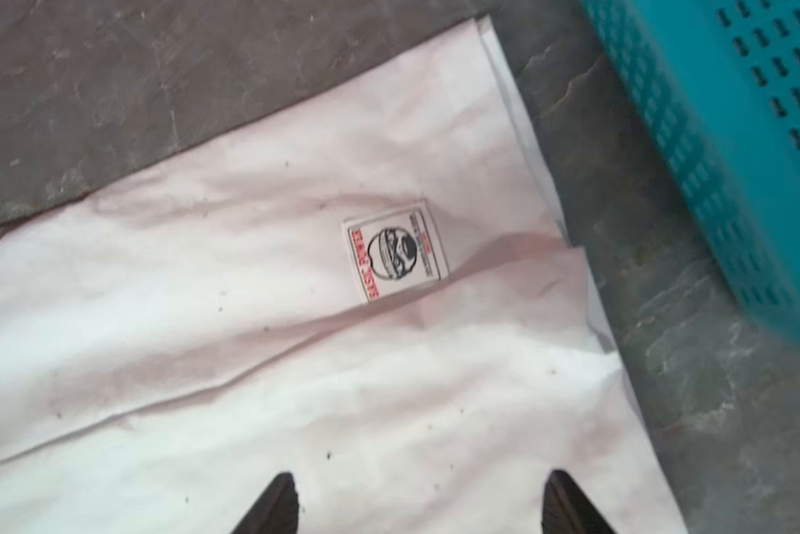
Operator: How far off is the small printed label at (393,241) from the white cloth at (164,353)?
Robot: 12.5 cm.
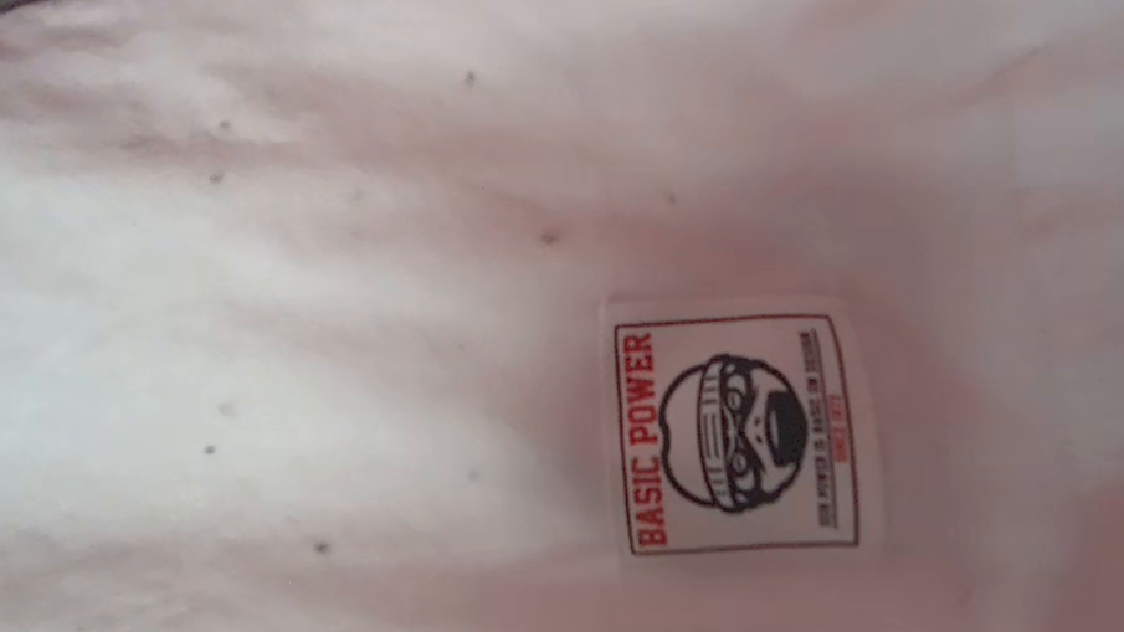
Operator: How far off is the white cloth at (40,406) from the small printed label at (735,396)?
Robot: 12.2 cm.
